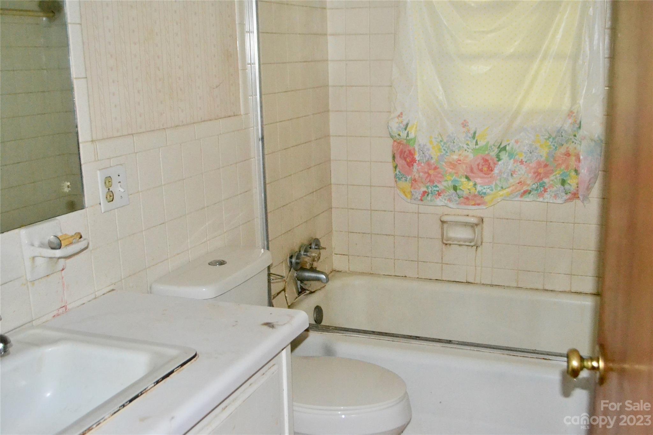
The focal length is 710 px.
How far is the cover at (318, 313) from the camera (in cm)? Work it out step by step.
Endpoints: (318, 305), (318, 324)
Physical size: about 8.2 cm
Size in the image = 324 - 305 = 19 px
Distance from the camera = focal length * physical size / size in the image = 710 * 8.2 / 19 = 306.4 cm
